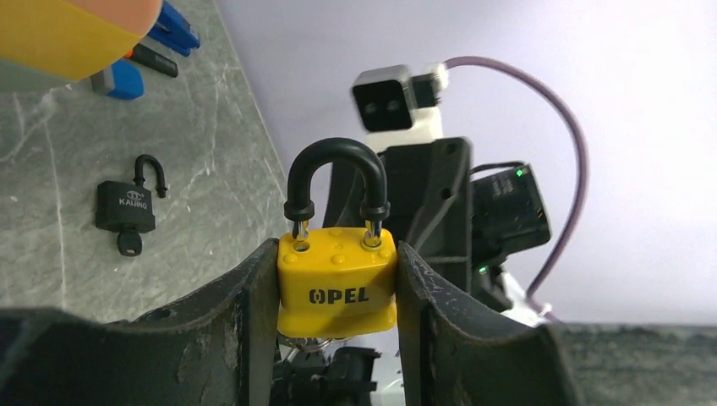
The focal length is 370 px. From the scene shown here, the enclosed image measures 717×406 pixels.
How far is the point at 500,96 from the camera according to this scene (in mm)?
626

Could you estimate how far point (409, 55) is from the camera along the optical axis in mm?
650

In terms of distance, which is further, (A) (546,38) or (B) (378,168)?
(A) (546,38)

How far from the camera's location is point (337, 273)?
0.124 metres

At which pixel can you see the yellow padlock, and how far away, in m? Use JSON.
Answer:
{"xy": [336, 292], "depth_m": 0.126}

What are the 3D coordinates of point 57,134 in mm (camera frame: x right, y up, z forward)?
(-304, 72, 364)

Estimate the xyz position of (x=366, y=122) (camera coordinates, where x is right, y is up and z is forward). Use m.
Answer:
(0.007, 0.064, 0.283)

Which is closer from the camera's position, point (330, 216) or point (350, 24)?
point (330, 216)

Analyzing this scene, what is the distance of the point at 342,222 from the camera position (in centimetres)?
22.8

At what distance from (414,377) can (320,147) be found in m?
0.072

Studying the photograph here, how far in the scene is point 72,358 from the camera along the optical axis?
39 millimetres

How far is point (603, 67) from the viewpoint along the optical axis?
22.51 inches

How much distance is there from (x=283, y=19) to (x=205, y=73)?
20.5 cm

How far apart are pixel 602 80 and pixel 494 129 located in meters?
0.177

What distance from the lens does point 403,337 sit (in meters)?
0.117

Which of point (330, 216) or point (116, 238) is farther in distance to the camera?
point (116, 238)

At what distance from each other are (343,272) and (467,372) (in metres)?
0.074

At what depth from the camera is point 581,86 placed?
58.7cm
